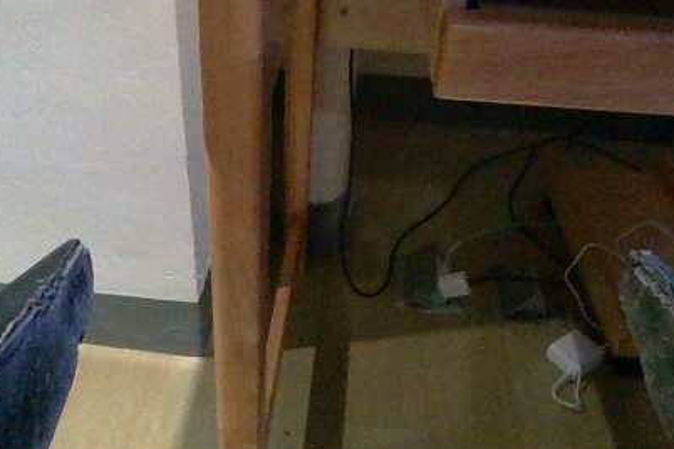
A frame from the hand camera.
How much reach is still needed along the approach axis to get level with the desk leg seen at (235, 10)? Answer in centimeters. 26.9 cm
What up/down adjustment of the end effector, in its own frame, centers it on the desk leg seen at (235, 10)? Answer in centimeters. Down 5.6 cm
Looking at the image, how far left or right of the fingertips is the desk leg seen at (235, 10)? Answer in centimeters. Left 4.1 cm
